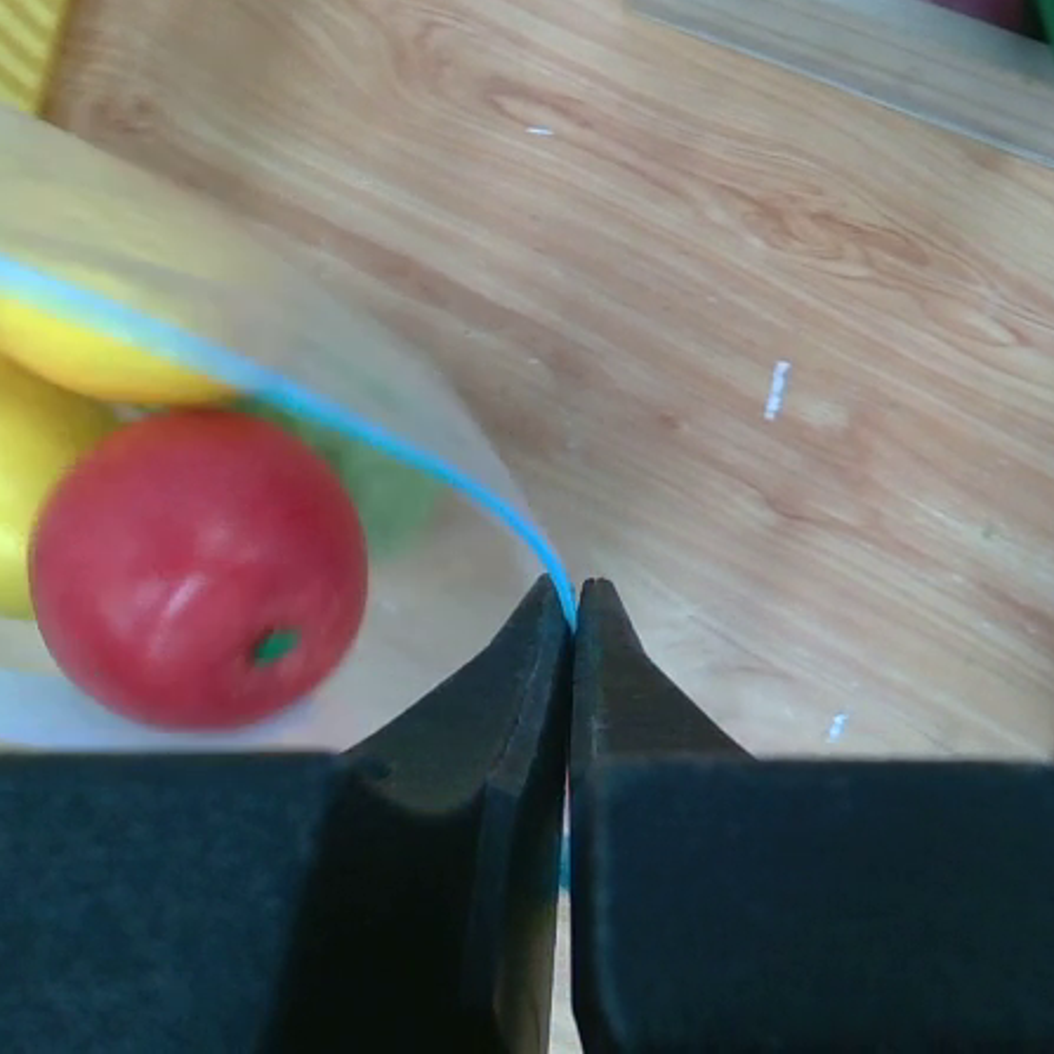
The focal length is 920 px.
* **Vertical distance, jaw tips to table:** 231 mm
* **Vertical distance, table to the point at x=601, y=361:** 0 mm
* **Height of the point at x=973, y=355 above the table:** 0 mm
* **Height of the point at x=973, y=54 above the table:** 48 mm
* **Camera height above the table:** 382 mm
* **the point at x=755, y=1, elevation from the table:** 37 mm
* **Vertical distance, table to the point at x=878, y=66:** 24 mm
